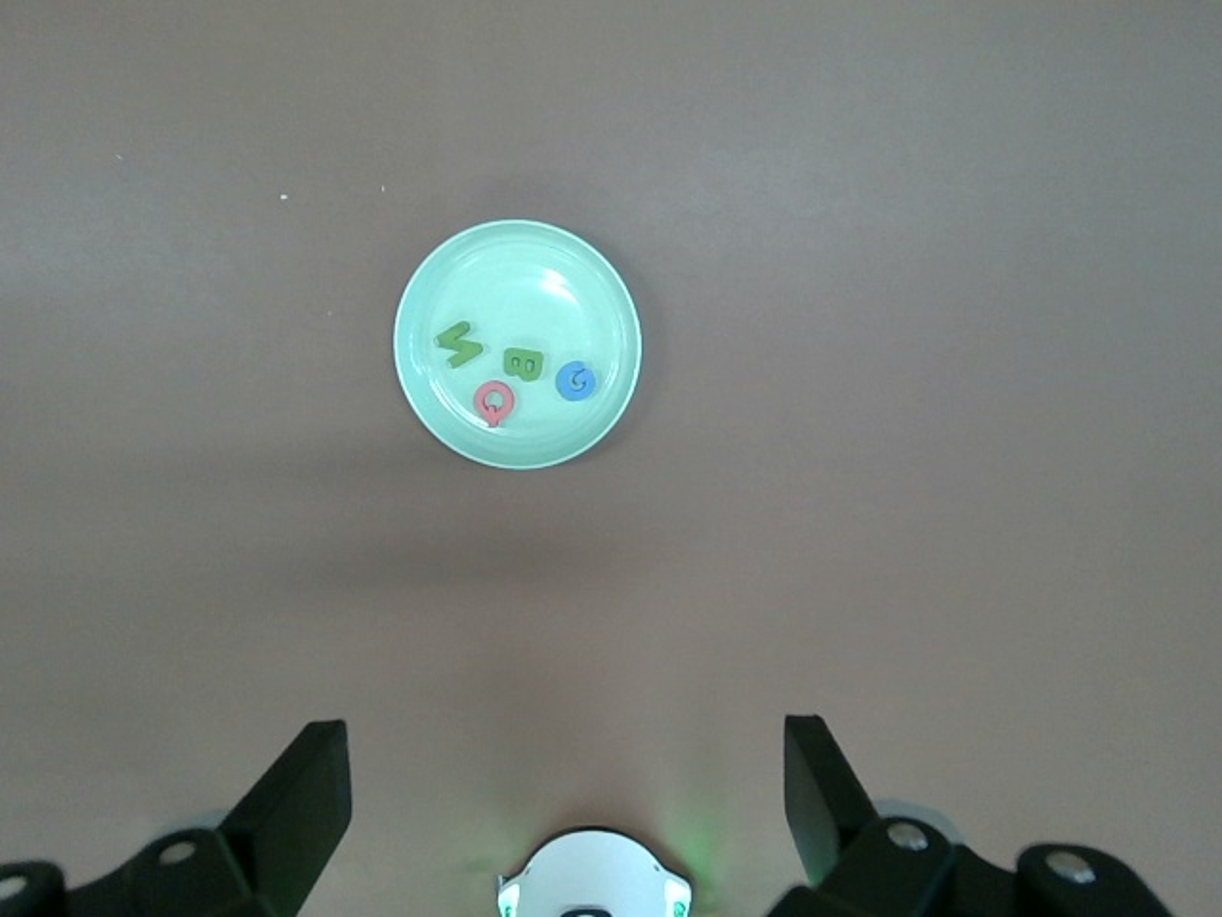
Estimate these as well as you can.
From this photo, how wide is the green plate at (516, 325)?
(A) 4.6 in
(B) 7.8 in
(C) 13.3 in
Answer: B
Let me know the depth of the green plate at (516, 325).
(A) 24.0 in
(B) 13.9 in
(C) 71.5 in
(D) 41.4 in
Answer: A
